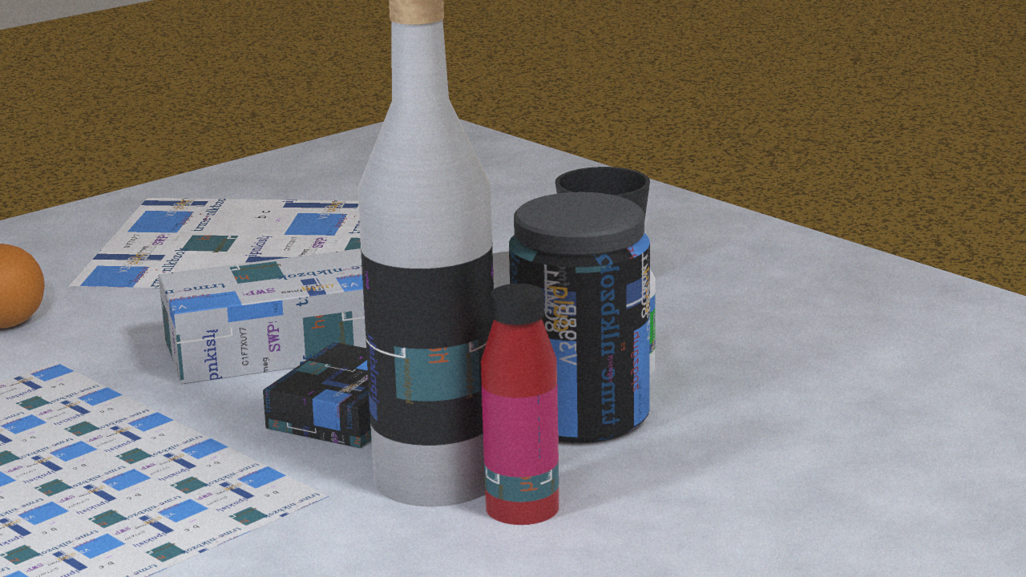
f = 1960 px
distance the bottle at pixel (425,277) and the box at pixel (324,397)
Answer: 0.17 m
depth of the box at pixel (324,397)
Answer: 1.23 m
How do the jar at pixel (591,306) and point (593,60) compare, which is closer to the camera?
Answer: the jar at pixel (591,306)
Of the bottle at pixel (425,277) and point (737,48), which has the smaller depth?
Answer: the bottle at pixel (425,277)
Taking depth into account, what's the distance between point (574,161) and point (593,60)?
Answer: 3.82 m
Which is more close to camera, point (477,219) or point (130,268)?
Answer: point (477,219)
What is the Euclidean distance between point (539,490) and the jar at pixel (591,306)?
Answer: 0.13 m
